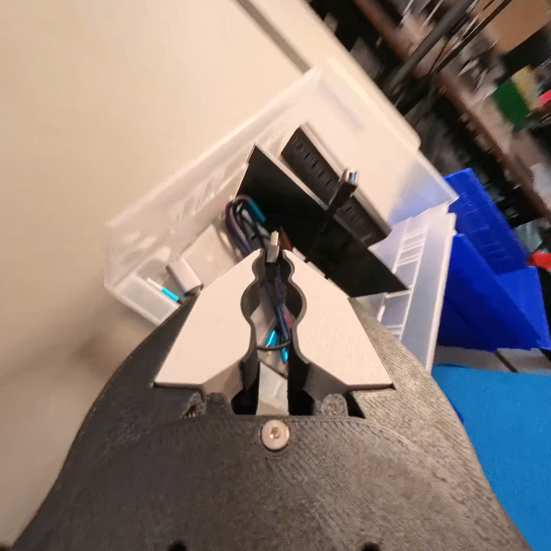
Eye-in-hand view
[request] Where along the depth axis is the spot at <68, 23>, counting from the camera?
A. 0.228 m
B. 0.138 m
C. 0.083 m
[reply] A
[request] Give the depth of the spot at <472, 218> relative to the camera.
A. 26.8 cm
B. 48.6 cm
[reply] B
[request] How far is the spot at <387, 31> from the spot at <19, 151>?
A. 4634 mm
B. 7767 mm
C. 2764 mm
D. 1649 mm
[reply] D
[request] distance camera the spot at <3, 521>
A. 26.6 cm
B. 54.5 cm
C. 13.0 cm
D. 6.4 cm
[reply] C
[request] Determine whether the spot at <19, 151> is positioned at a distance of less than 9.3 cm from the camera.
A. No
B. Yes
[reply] A
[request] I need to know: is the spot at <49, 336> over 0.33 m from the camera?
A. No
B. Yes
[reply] A
